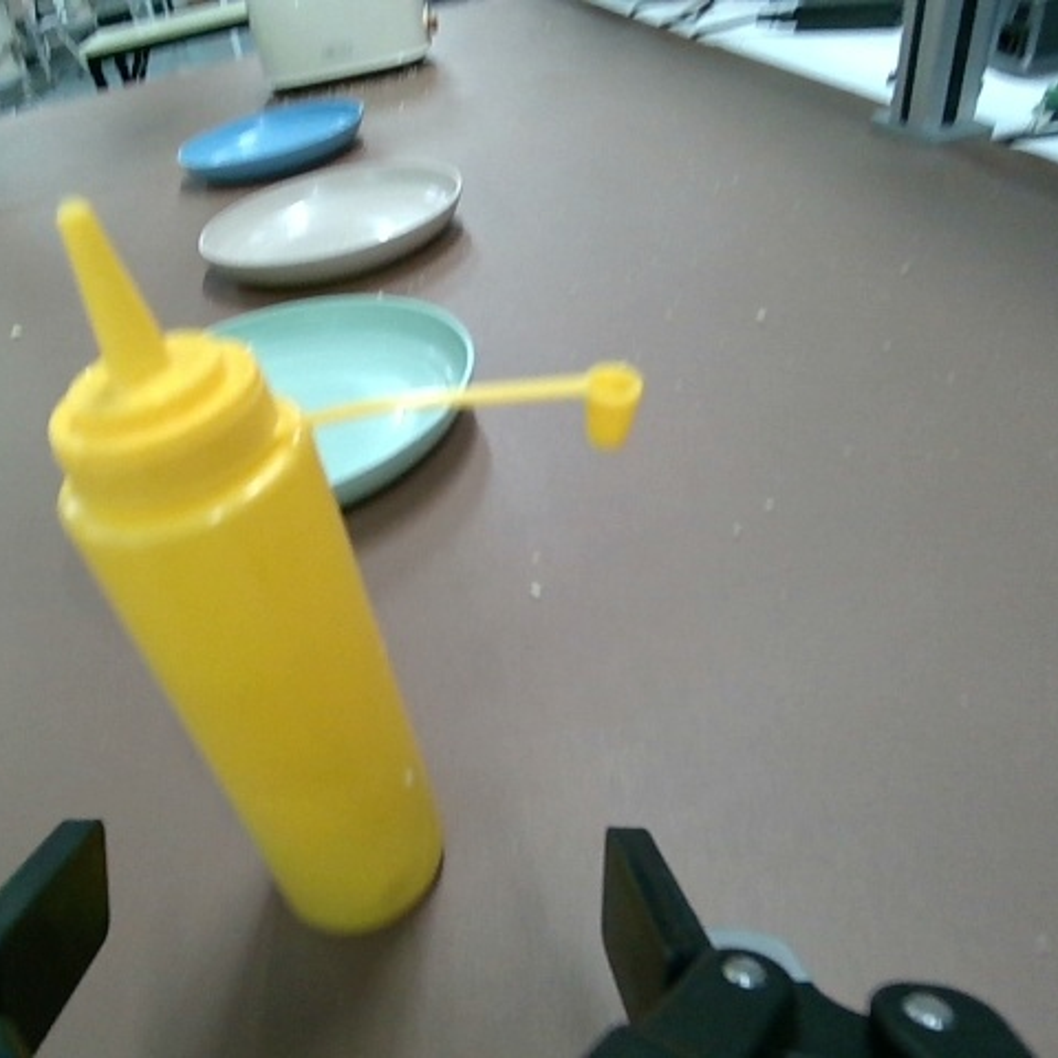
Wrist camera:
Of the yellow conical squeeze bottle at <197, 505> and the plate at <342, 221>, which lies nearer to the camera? The yellow conical squeeze bottle.
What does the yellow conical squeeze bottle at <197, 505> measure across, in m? 0.045 m.
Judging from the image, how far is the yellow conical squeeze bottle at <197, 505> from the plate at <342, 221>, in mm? 558 mm.
